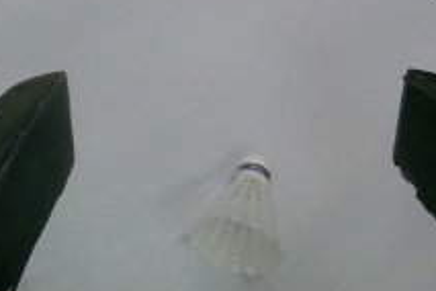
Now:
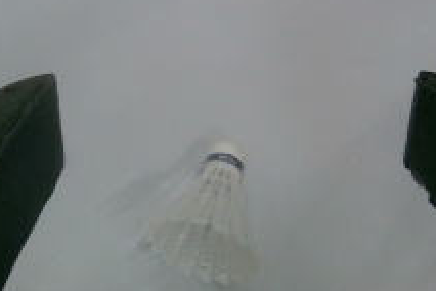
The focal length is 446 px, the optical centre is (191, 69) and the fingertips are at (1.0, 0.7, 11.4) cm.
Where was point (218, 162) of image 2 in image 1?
[249, 171]
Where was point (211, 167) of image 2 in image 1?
[243, 175]
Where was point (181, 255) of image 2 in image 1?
[214, 249]
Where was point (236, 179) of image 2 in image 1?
[264, 185]
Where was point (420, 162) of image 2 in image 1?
[408, 159]
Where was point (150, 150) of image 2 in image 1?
[190, 158]
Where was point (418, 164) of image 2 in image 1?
[406, 161]
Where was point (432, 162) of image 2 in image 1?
[419, 158]
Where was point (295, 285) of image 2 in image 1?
[313, 282]
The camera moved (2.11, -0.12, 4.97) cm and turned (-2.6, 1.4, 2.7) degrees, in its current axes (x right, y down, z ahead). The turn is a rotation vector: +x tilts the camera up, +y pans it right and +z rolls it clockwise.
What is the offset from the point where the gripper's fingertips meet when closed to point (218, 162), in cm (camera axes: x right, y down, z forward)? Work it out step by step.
In image 1: (249, 171)
Lens distortion: small
Corrected for the turn = (249, 171) rotated by (2.6, -1.4, -2.7) degrees = (242, 147)
Disparity in x = 242 - 218 = 24 px
Pixels from centre = 242 - 191 = 51 px
Depth = (focal length * move right - pixels from centre * move ahead) / disparity = (446 * 2.11 - 51 * 4.97) / 24 = (941.06 - 253.47) / 24 = 687.59 / 24 = 28.6 cm
Right of the camera = (x - centre x) * depth / focal length = (218 - 191) * 28.6 / 446 = 1.7 cm
Down from the camera = (y - centre y) * depth / focal length = (162 - 69) * 28.6 / 446 = 6.0 cm
Offset = (right, down, depth) - fingertips = (1.7, 6.0, 28.6) - (1.0, 0.7, 11.4) = (0.7, 5.3, 17.2) cm
Between the fingers? no
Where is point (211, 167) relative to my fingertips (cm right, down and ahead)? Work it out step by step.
In image 1: (243, 175)
Lens distortion: small
Corrected for the turn = (243, 175) rotated by (2.6, -1.4, -2.7) degrees = (236, 151)
Disparity in x = 236 - 211 = 25 px
Pixels from centre = 236 - 191 = 45 px
Depth = (focal length * move right - pixels from centre * move ahead) / disparity = (446 * 2.11 - 45 * 4.97) / 25 = (941.06 - 223.65) / 25 = 717.41 / 25 = 28.7 cm
Right of the camera = (x - centre x) * depth / focal length = (211 - 191) * 28.7 / 446 = 1.3 cm
Down from the camera = (y - centre y) * depth / focal length = (167 - 69) * 28.7 / 446 = 6.3 cm
Offset = (right, down, depth) - fingertips = (1.3, 6.3, 28.7) - (1.0, 0.7, 11.4) = (0.3, 5.6, 17.3) cm
Between the fingers? no
